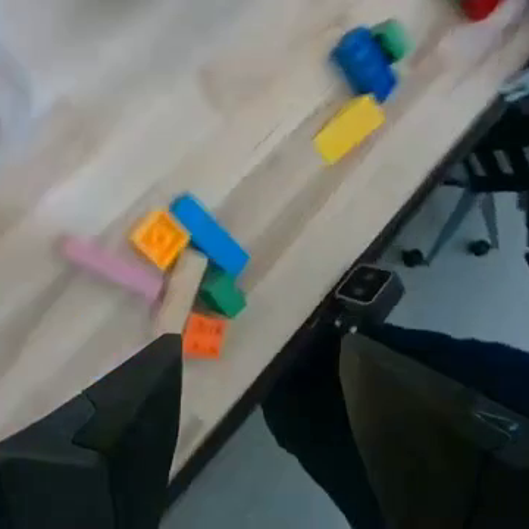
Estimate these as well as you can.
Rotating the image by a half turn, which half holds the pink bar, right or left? Right.
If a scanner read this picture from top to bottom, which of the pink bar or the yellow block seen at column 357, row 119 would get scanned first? The yellow block.
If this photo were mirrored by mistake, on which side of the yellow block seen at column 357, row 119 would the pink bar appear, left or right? Right.
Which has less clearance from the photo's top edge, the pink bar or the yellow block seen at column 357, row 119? The yellow block.
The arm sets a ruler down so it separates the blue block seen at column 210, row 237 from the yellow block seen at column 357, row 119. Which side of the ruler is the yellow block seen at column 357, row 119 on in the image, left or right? Right.
